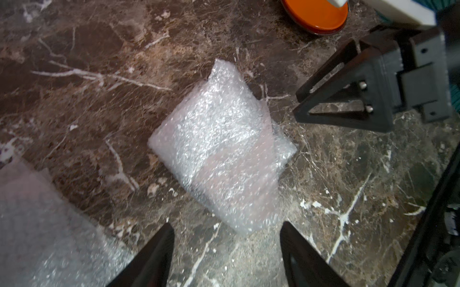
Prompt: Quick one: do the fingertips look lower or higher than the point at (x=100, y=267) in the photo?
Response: higher

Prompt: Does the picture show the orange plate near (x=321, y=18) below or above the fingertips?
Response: above

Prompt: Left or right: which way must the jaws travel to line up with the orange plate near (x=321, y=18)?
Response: right

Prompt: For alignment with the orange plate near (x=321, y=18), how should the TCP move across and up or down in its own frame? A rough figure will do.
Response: right 19 cm, then up 14 cm

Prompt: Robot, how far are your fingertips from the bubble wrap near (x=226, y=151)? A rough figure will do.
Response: 11 cm

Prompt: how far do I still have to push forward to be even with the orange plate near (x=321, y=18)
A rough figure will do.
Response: 33 cm

